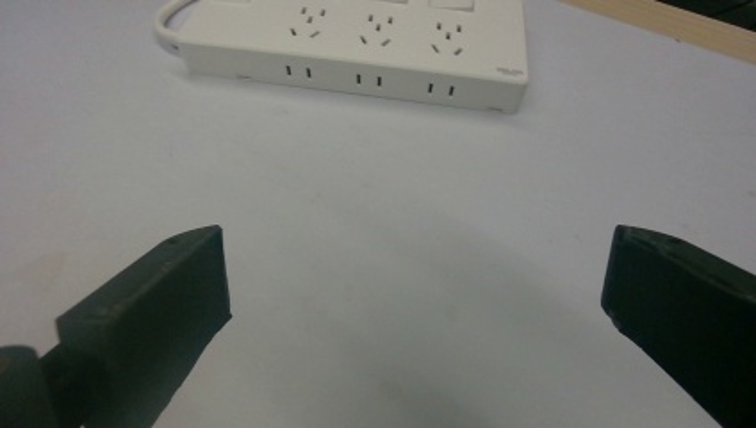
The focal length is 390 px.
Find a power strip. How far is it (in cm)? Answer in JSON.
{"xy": [357, 45], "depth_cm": 23.4}
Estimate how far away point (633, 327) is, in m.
0.080
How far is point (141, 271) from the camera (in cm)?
6.9
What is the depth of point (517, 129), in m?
0.234
